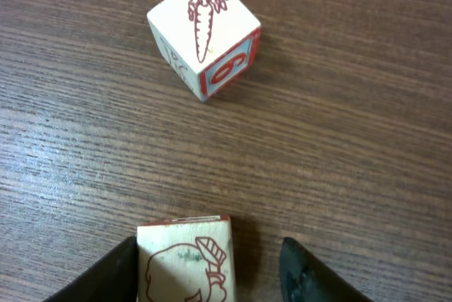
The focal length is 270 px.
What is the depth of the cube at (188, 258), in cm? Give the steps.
True size ≈ 3.0 cm
Opposite edges: (139, 260), (233, 258)
Size in the image = √((233 - 139)² + (260 - 258)²) = 94 px
Distance = focal length · true size / size in the image = 270 · 3.0 / 94 = 8.6 cm
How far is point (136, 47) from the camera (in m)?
0.133
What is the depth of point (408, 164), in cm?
11.9
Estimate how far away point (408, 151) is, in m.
0.120
